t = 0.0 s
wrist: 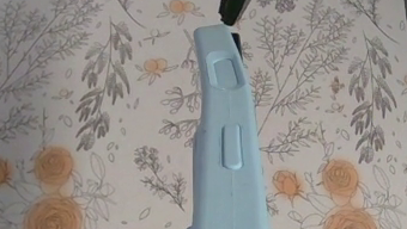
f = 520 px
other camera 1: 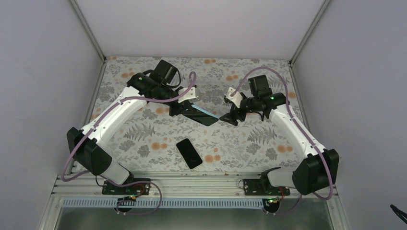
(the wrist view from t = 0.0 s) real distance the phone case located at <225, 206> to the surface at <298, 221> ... 28.2 cm
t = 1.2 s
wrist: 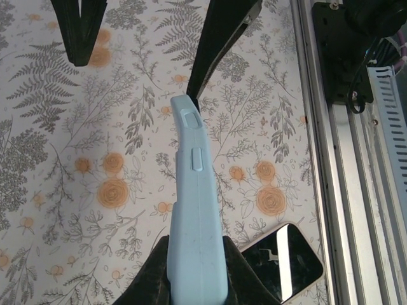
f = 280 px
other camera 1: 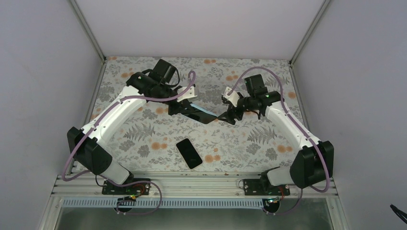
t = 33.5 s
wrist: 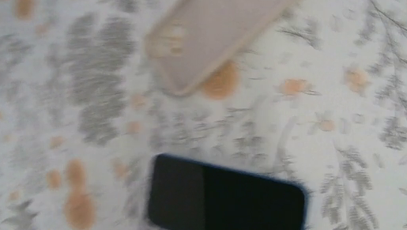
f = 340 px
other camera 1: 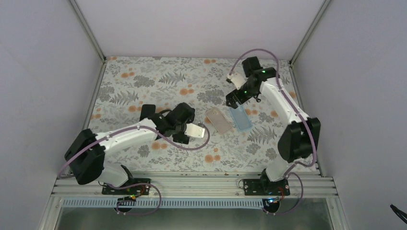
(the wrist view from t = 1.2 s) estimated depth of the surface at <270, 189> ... 36.8 cm
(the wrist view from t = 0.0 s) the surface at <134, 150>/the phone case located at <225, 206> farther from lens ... the surface at <134, 150>
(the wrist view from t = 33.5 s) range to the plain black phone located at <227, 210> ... 29.1 cm
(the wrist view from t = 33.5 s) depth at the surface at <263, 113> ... 28.9 cm
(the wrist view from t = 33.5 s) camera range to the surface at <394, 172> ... 24.2 cm
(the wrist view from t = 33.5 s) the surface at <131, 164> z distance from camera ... 34.9 cm
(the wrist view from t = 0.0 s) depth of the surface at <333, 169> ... 37.3 cm
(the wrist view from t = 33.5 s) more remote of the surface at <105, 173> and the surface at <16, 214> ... the surface at <16, 214>
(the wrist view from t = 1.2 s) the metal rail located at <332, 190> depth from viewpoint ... 37.5 cm
